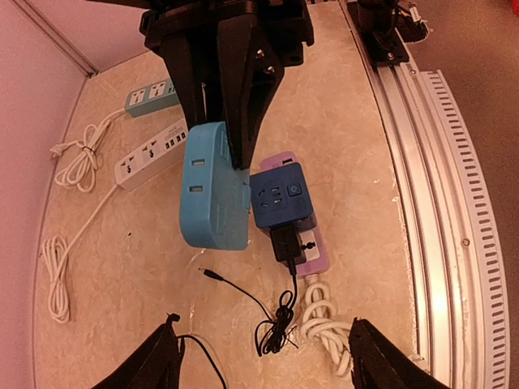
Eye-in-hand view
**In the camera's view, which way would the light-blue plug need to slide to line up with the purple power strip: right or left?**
right

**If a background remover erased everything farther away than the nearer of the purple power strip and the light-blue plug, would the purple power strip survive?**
no

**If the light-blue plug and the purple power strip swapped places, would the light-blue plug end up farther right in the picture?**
yes

